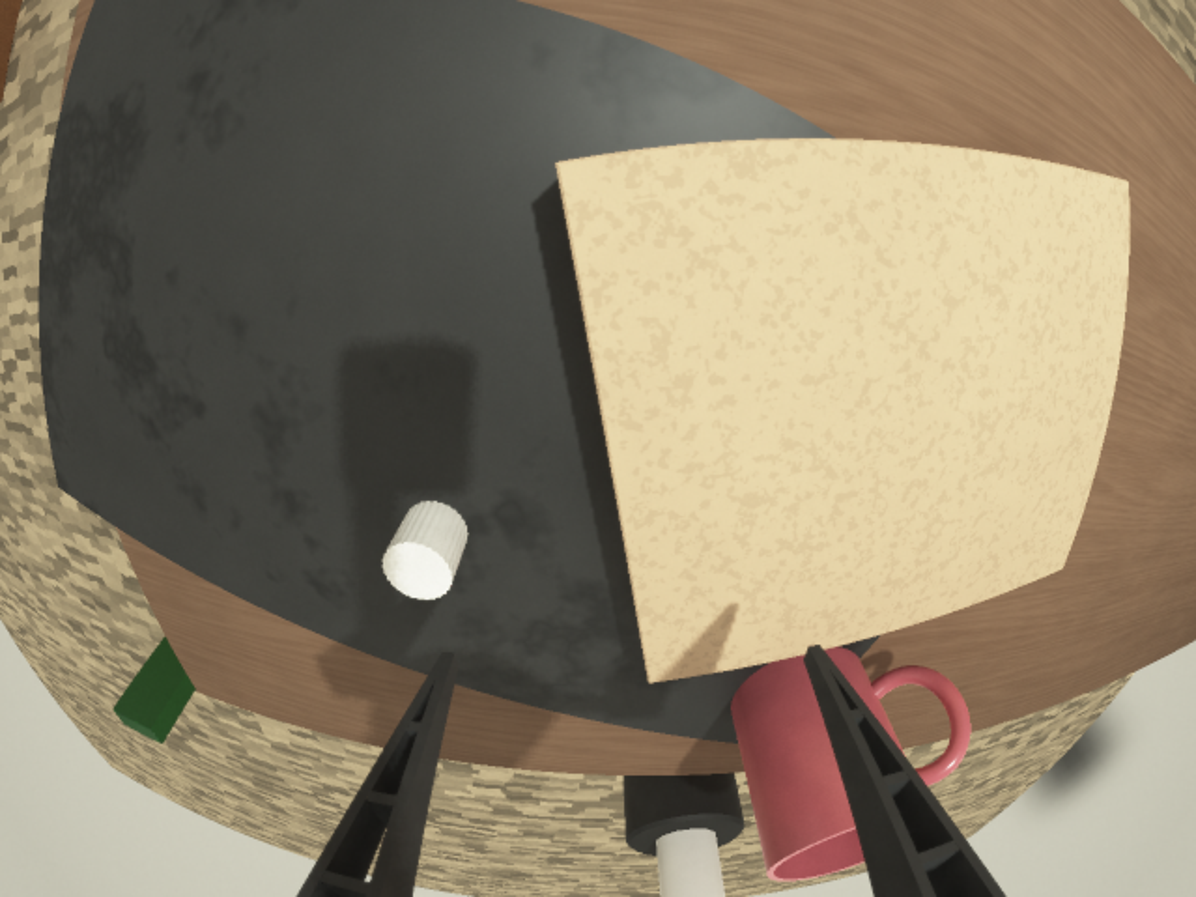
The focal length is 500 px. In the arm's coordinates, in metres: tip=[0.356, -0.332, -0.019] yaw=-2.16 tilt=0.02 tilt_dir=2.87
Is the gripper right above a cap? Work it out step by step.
Cap: at (427, 550)
Going straight down, the gripper lands at: (622, 511)
Offset right in the image ≈ -0.067 m
Offset up in the image ≈ 0.001 m
Image right, in the arm's axes = (cos(yaw), sin(yaw)) = (cos(-2.16), sin(-2.16)) = (-0.556, -0.831)
Image up, in the arm's axes = (-sin(yaw), cos(yaw)) = (0.831, -0.556)
Move = offset right × image right + offset up × image up = -0.067 × (-0.556, -0.831) + 0.001 × (0.831, -0.556) = (0.038, 0.055) m
Target = tip + move = (0.356, -0.332) + (0.038, 0.055) = (0.394, -0.277) m
Distance to move = √(0.038² + 0.055²) = 0.067 m
Lined up (within 0.02 m)? 0.067 ≥ 0.02, so no
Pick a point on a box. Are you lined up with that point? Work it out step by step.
Box: at (841, 380)
Going straight down, the gripper lands at: (622, 511)
Offset right in the image ≈ 0.061 m
Offset up in the image ≈ 0.062 m
Image right, in the arm's axes = (cos(yaw), sin(yaw)) = (cos(-2.16), sin(-2.16)) = (-0.556, -0.831)
Image up, in the arm's axes = (-sin(yaw), cos(yaw)) = (0.831, -0.556)
Move = offset right × image right + offset up × image up = 0.061 × (-0.556, -0.831) + 0.062 × (0.831, -0.556) = (0.018, -0.085) m
Target = tip + move = (0.356, -0.332) + (0.018, -0.085) = (0.374, -0.417) m
Distance to move = √(0.018² + (-0.085)²) = 0.087 m
Lined up (within 0.02 m)? 0.087 ≥ 0.02, so no
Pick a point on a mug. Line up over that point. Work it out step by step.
Mug: at (806, 761)
Going straight down, the gripper lands at: (622, 511)
Offset right in the image ≈ 0.079 m
Offset up in the image ≈ -0.093 m
Image right, in the arm's axes = (cos(yaw), sin(yaw)) = (cos(-2.16), sin(-2.16)) = (-0.556, -0.831)
Image up, in the arm's axes = (-sin(yaw), cos(yaw)) = (0.831, -0.556)
Move = offset right × image right + offset up × image up = 0.079 × (-0.556, -0.831) + (-0.093) × (0.831, -0.556) = (-0.121, -0.014) m
Target = tip + move = (0.356, -0.332) + (-0.121, -0.014) = (0.235, -0.346) m
Distance to move = √((-0.121)² + (-0.014)²) = 0.122 m
Lined up before the move (within 0.02 m)? 0.122 ≥ 0.02, so no
